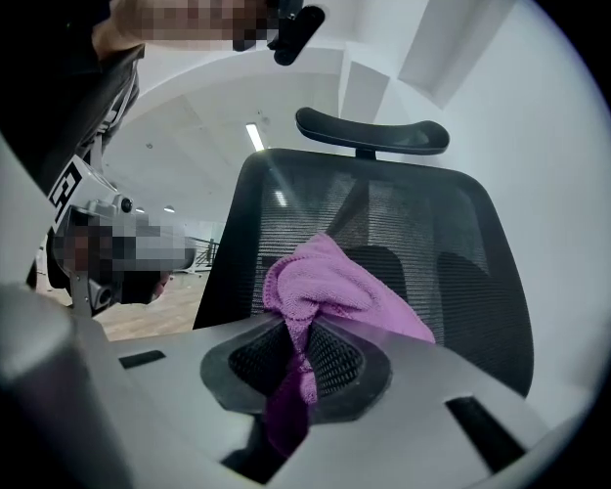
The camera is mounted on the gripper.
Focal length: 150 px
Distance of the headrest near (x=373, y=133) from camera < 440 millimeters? yes
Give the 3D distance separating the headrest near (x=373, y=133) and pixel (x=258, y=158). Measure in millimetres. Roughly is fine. 248 millimeters
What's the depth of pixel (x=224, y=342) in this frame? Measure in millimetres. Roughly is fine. 55 millimeters
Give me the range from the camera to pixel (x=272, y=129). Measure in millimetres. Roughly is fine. 2451 millimeters
